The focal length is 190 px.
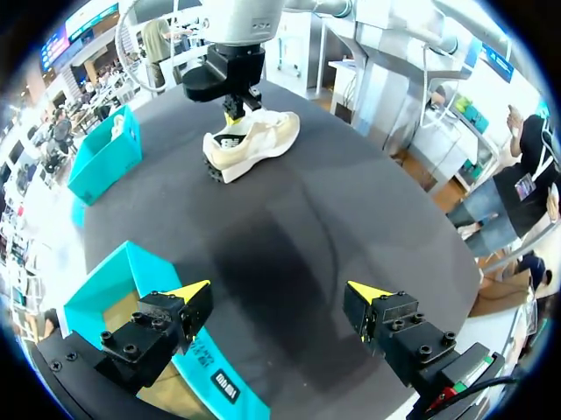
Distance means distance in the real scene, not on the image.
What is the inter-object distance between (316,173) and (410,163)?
103.7cm

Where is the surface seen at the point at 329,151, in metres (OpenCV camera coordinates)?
(0.139, -0.172, 0.477)

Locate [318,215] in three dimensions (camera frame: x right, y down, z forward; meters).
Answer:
(0.084, 0.003, 0.388)

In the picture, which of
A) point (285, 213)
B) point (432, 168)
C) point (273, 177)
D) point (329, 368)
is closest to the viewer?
point (329, 368)

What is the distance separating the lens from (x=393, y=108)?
0.604 m

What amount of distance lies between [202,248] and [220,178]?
0.169 m

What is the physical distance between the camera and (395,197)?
408 mm

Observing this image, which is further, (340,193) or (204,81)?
(340,193)

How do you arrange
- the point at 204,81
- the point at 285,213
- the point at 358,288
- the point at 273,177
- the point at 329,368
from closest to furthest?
the point at 358,288 < the point at 204,81 < the point at 329,368 < the point at 285,213 < the point at 273,177

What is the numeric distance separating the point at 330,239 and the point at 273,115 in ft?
1.092

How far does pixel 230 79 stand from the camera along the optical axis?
0.639 ft

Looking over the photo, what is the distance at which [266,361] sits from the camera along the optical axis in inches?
9.96

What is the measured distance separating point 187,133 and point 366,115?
774 millimetres

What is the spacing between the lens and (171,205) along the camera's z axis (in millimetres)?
407

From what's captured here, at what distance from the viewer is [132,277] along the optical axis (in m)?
0.269

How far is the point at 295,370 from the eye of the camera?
24.3cm

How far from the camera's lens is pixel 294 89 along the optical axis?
204.3cm

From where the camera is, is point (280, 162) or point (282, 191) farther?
point (280, 162)

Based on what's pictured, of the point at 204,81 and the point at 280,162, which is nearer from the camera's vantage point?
the point at 204,81

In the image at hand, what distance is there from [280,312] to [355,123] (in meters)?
0.925

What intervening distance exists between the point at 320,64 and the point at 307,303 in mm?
2314

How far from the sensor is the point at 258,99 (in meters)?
0.249

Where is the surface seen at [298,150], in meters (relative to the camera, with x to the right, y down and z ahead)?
(0.053, -0.174, 0.481)
